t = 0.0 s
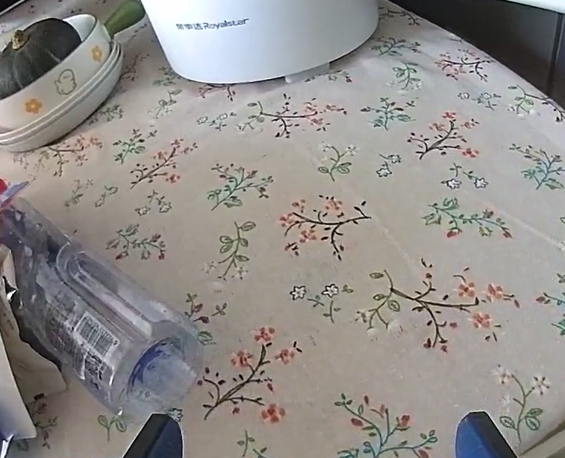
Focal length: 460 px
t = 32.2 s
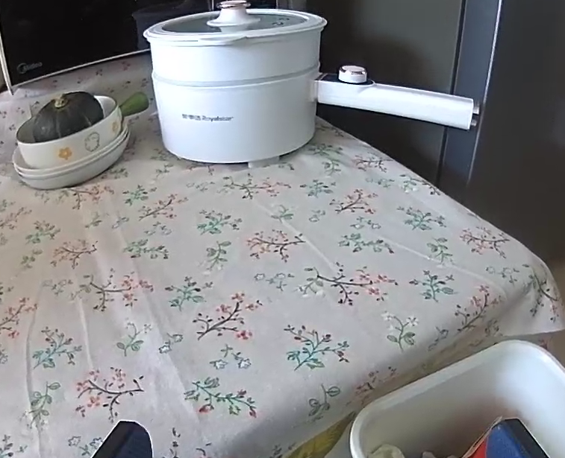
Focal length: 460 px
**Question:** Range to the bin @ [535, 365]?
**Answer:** 38.5 centimetres

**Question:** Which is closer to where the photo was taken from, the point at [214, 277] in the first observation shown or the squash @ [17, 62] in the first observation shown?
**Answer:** the point at [214, 277] in the first observation shown

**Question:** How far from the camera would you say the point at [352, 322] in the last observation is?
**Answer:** 36.0 centimetres

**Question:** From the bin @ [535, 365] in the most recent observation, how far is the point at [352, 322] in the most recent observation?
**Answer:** 19.9 centimetres

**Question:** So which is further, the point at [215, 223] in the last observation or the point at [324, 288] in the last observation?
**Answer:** the point at [215, 223] in the last observation

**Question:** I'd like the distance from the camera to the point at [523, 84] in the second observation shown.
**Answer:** 55.9 centimetres

